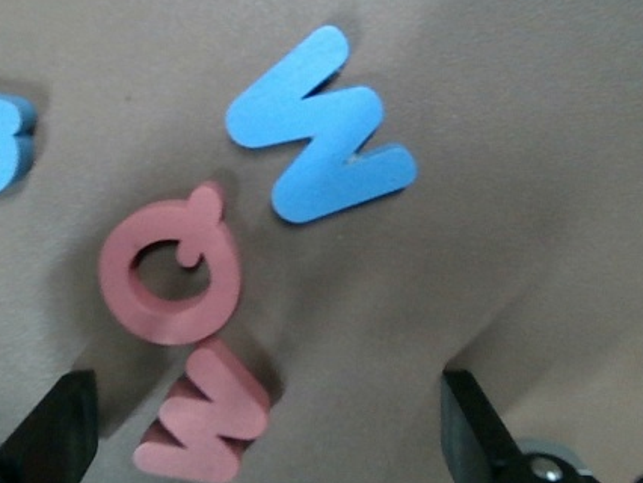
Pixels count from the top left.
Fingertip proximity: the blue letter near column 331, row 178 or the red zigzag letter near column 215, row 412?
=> The answer is the red zigzag letter.
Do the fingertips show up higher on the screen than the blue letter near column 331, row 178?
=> No.
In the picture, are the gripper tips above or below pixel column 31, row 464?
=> In the picture, the gripper tips are above pixel column 31, row 464.
